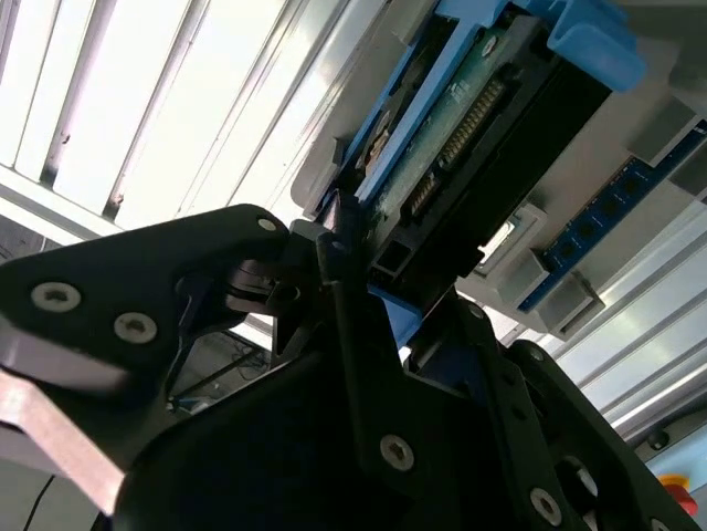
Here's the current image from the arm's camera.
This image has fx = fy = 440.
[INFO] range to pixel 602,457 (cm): 9.3
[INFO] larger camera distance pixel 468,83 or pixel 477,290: pixel 477,290
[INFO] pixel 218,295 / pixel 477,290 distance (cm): 21.6
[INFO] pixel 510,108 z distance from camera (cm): 9.8
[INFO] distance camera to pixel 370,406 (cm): 7.0
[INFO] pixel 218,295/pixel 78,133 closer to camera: pixel 218,295
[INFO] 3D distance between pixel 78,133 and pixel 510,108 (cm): 25.3
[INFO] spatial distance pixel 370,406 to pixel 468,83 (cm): 8.4
